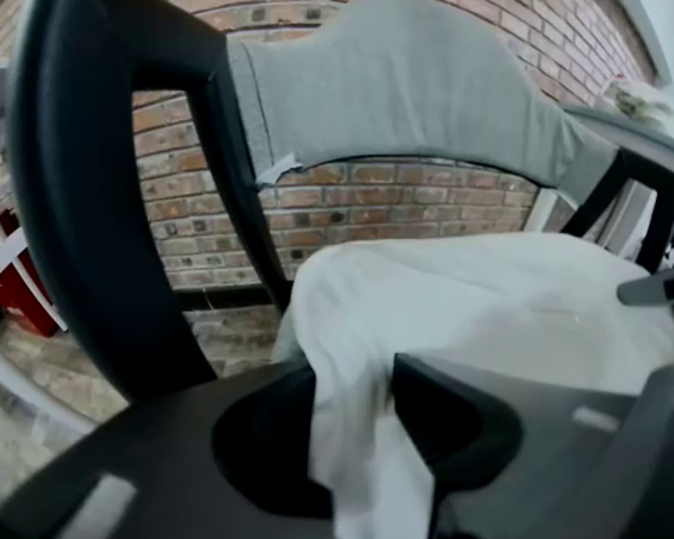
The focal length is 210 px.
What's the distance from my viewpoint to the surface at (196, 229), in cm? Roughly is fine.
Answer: Around 53 centimeters
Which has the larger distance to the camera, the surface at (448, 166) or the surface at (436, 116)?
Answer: The surface at (448, 166)
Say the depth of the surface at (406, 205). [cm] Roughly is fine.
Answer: Around 56 centimeters
